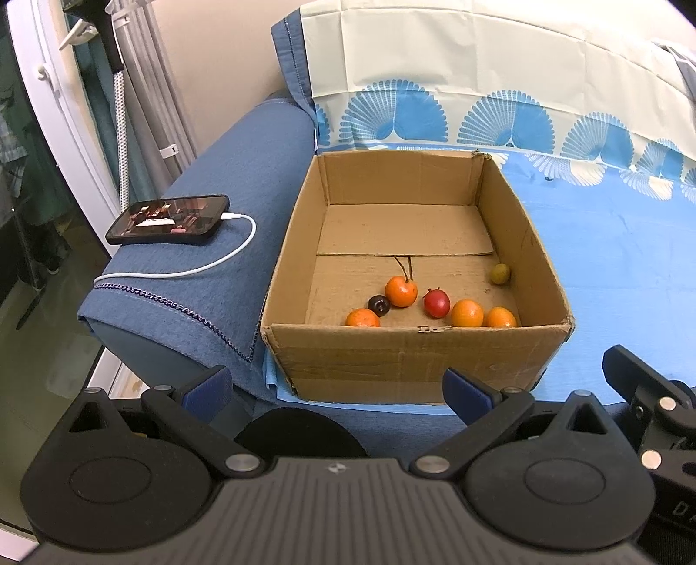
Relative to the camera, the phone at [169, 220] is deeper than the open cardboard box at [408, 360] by 0.053 meters.
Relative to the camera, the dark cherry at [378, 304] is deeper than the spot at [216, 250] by 0.055 meters.
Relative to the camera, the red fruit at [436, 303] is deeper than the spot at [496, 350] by 0.108 meters.
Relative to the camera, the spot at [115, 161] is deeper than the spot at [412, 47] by 0.133 meters.
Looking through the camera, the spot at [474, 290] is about 0.397 meters away.
